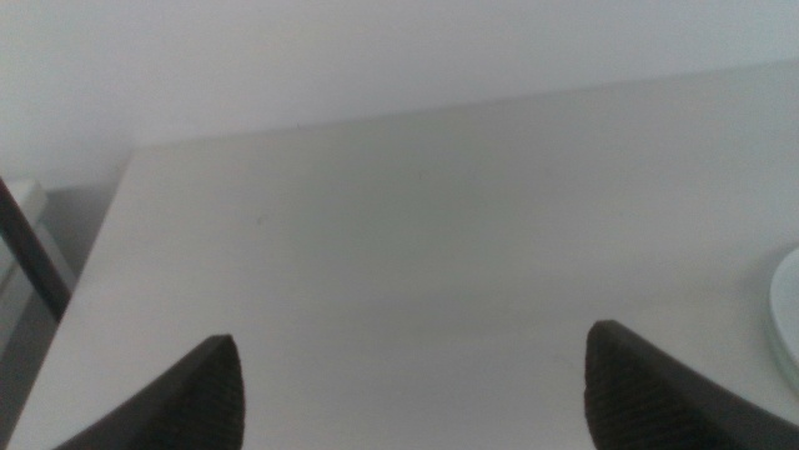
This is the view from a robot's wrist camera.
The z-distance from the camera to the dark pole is 390 mm.
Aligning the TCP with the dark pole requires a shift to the left.
